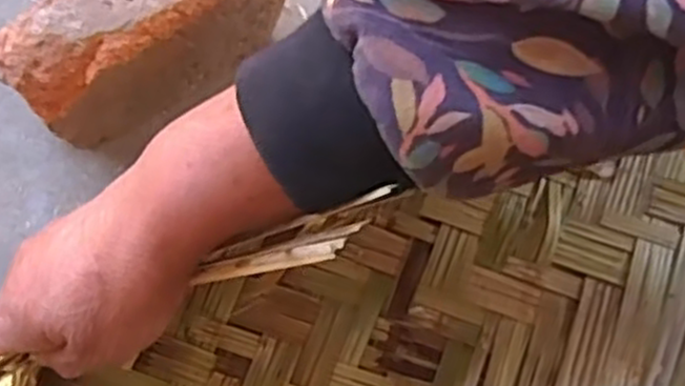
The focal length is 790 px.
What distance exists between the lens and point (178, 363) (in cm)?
44.8

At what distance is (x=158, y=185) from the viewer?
292 mm

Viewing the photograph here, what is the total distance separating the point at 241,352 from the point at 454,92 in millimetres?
255

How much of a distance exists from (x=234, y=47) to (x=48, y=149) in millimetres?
131

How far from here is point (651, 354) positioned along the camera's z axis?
48.8cm

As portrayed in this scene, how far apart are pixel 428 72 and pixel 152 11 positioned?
0.197 metres

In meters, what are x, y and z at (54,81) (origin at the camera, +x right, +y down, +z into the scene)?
(-0.147, -0.057, 0.392)

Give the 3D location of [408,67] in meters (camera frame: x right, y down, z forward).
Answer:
(0.019, -0.038, 0.253)

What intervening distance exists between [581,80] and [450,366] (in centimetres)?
24.4

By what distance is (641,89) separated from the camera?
269 millimetres

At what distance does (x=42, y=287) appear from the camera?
1.018ft

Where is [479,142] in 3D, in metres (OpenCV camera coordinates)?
(0.042, -0.015, 0.263)

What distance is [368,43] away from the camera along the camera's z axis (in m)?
0.253

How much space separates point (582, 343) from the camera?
483 mm

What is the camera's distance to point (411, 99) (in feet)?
0.835

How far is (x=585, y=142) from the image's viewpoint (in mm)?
269

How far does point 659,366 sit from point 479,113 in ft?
0.976
